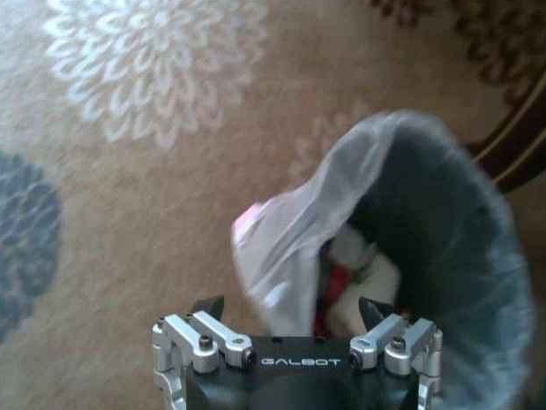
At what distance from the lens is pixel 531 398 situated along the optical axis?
498 millimetres

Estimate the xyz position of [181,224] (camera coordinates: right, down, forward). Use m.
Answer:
(-0.182, 0.029, 0.573)

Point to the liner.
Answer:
[291, 232]

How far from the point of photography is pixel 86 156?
0.625m

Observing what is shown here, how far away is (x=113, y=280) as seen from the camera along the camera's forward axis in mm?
552

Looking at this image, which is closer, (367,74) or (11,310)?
(11,310)

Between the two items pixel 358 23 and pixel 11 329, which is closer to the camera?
pixel 11 329

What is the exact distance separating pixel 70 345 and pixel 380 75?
29.87 inches

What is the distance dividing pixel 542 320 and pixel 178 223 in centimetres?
70.8

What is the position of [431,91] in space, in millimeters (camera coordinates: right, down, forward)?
(378, -202, 674)

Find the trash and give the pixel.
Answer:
(357, 272)

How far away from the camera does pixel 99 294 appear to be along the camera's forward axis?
545mm

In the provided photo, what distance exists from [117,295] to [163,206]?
153mm

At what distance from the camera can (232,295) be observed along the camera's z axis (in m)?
0.490

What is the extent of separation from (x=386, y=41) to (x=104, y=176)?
68.3cm

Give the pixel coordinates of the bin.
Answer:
(450, 250)

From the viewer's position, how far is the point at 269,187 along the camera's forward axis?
1.676 ft

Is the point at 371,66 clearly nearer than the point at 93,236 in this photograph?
No

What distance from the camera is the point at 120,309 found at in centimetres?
53.8

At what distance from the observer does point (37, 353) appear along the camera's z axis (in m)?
0.514
